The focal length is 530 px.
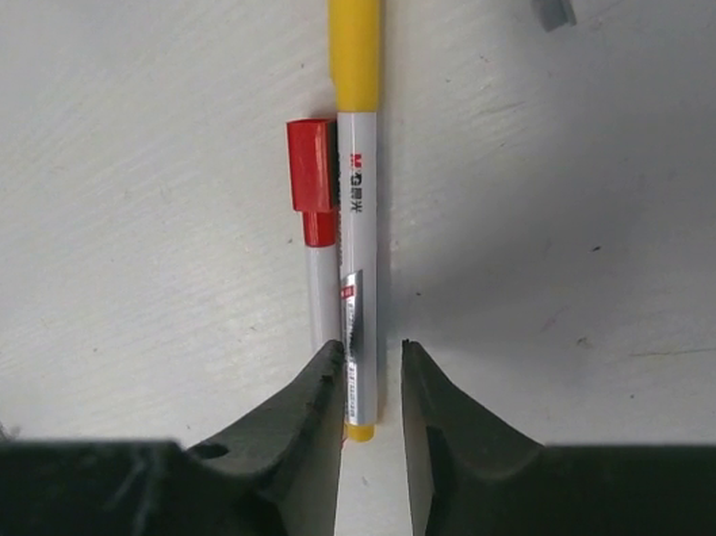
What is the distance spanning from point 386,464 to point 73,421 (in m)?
0.140

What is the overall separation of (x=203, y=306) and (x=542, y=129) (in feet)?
0.394

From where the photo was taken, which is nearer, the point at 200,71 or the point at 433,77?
the point at 433,77

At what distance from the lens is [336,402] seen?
0.120 meters

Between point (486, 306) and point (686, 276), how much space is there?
1.96 inches

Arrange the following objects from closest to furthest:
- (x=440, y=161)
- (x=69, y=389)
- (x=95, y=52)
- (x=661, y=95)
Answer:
(x=661, y=95) → (x=440, y=161) → (x=95, y=52) → (x=69, y=389)

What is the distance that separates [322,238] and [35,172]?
11.3 cm

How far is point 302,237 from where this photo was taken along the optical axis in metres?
0.159

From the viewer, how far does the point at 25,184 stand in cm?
19.1

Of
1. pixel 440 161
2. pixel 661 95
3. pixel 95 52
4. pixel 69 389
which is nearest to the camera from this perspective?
pixel 661 95

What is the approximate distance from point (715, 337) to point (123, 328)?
0.190 m

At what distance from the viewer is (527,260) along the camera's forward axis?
5.42 inches

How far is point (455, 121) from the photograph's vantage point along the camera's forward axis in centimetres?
13.3

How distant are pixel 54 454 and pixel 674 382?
0.144m

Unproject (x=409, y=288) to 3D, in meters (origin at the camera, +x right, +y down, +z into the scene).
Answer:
(0.015, 0.006, 0.152)

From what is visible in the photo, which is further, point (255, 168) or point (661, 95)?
point (255, 168)

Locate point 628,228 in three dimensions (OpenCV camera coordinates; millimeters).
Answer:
(66, -10, 127)

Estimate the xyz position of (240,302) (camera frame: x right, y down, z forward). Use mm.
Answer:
(-39, 11, 175)

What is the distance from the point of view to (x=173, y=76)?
0.158m

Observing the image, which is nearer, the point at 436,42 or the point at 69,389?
the point at 436,42

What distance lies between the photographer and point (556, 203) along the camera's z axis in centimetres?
13.1

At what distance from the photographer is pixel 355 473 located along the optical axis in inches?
7.11

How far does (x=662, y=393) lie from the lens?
5.33 inches
